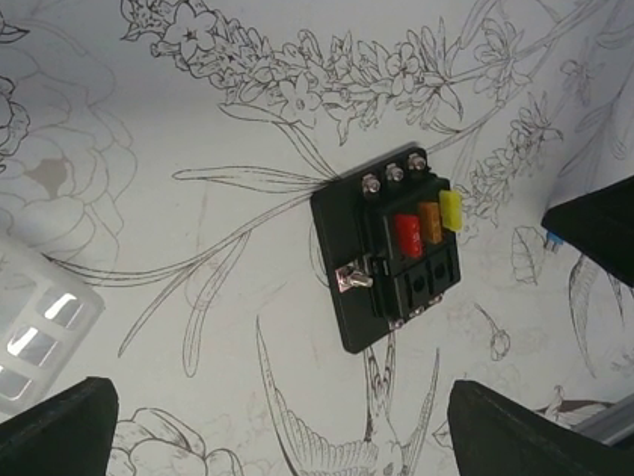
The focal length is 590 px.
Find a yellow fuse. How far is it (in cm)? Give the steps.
Pixel: (449, 200)
Edge pixels: (449, 190), (452, 229)
Apparent size = sqrt((452 - 449)^2 + (229 - 190)^2) = 39 px
Real size: about 1.9 cm
Depth = focal length * real size / apparent size = 590 * 1.9 / 39 = 28.7 cm
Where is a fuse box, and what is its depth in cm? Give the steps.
Pixel: (388, 218)
Edge pixels: (376, 163), (412, 317)
Apparent size = sqrt((412 - 376)^2 + (317 - 163)^2) = 158 px
Real size: about 7.6 cm
Depth = focal length * real size / apparent size = 590 * 7.6 / 158 = 28.4 cm
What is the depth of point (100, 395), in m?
0.138
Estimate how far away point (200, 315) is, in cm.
24.7
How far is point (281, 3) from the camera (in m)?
0.231
